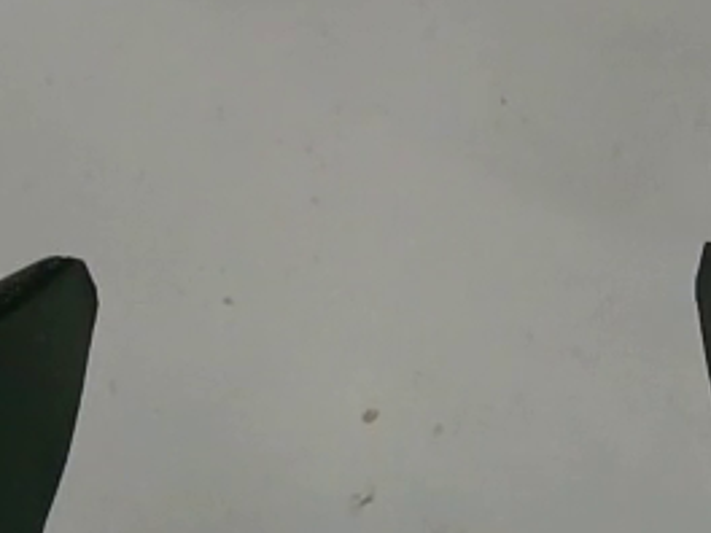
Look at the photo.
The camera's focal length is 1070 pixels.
> What's the camera depth reading for the surface at 381,456? Measure in cm. Digits only.
35.8
> What's the camera depth reading for the surface at 671,246? Measure in cm. Digits only.
32.7
> What's the camera depth reading for the surface at 203,526? Measure in cm. Digits only.
38.3
